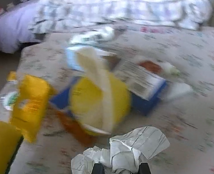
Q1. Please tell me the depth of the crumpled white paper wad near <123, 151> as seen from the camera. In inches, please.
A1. 4.5 in.

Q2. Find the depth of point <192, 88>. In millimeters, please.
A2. 262 mm.

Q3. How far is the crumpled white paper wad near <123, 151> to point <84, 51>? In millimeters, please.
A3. 163 mm.

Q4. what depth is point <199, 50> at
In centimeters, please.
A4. 34.3 cm.

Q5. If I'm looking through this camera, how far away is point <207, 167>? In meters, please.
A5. 0.164 m.

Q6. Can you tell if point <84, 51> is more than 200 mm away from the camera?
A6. Yes.

